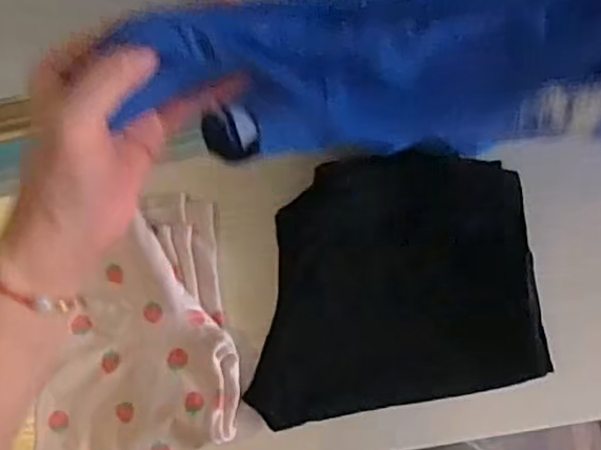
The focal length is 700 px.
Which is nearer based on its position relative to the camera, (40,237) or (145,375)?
(40,237)

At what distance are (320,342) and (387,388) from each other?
3.06 inches

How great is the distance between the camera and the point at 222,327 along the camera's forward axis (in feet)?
2.256

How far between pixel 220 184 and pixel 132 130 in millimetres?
352

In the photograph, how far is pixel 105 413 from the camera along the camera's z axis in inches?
27.37

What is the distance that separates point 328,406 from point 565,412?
0.820ft

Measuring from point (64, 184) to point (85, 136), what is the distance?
0.98 inches

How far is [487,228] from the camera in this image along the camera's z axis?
24.67 inches

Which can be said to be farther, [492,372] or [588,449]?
[588,449]

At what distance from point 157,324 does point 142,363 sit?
0.041m

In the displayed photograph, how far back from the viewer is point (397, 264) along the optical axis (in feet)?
2.146

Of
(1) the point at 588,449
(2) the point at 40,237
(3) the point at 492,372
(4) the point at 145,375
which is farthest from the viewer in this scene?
(1) the point at 588,449

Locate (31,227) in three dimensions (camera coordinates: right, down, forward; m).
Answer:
(-0.129, 0.002, 0.346)

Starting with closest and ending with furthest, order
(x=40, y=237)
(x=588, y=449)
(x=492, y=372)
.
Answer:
1. (x=40, y=237)
2. (x=492, y=372)
3. (x=588, y=449)

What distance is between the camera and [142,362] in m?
0.686

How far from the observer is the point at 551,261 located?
2.282 feet

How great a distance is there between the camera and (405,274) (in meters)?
0.651

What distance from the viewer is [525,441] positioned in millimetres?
1426

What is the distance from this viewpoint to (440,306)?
638mm

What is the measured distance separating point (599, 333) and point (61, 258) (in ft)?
1.767

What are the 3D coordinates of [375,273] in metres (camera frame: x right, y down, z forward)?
(0.071, 0.047, 0.659)

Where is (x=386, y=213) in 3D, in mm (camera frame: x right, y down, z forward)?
(82, -10, 658)
